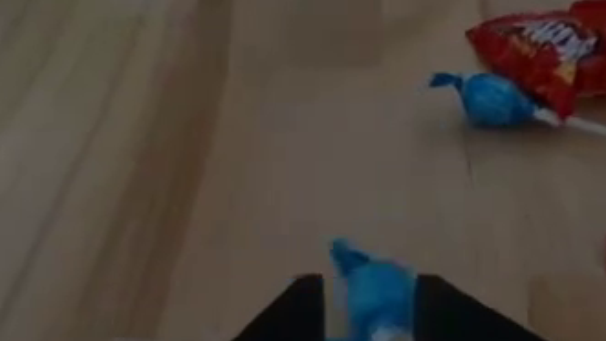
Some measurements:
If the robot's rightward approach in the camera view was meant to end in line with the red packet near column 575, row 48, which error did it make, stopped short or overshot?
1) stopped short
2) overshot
1
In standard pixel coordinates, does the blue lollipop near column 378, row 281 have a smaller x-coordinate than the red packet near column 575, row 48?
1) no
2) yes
2
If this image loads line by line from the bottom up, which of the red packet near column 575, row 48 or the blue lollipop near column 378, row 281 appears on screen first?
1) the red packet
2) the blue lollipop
2
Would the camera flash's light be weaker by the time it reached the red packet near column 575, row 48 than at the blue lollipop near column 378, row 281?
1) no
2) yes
2
